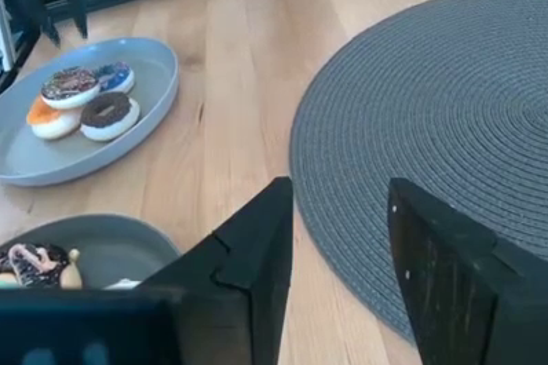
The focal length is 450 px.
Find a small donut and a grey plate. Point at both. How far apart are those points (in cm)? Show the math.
Small donut: at (53, 123), depth ≈ 38.5 cm
Grey plate: at (22, 160), depth ≈ 38.5 cm
Offset across the image ≈ 4.1 cm
Depth offset = 38.5 - 38.5 = 0.0 cm
Distance = √(offset across the image² + depth offset²) = √(4.1² + 0.0²) = 4.1 cm
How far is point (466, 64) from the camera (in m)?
0.357
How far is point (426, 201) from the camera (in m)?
0.091
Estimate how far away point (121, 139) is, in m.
0.352
